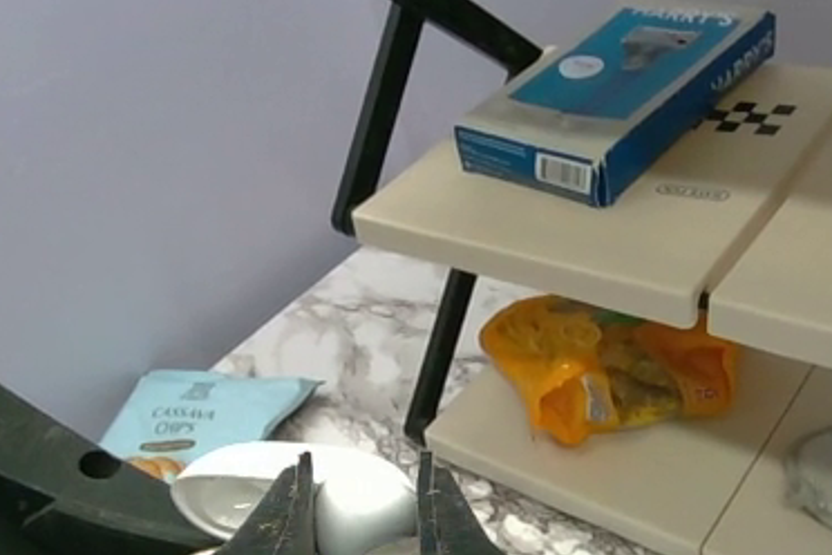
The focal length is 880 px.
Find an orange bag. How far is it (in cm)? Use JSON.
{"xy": [591, 370], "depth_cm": 60.1}
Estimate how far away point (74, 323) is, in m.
0.787
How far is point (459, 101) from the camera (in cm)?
91.4
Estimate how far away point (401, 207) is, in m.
0.553
